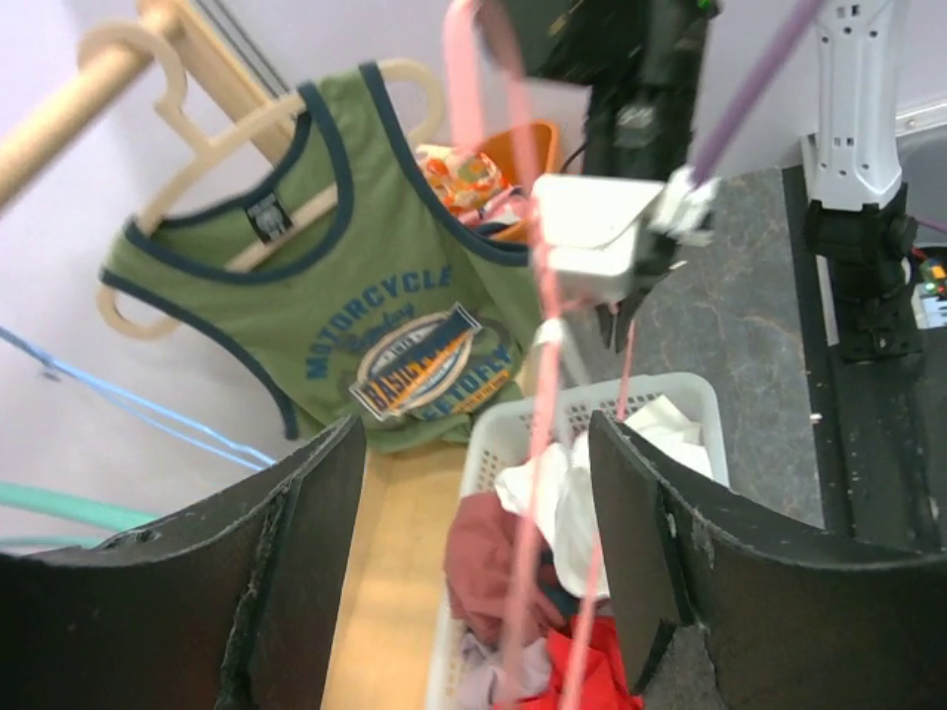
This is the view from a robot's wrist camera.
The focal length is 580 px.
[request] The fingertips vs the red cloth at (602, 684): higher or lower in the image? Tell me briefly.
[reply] In the image, the fingertips appear higher than the red cloth at (602, 684).
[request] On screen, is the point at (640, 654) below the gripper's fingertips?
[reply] Yes.
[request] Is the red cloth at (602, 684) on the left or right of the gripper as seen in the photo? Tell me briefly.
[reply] Confirmed: right.
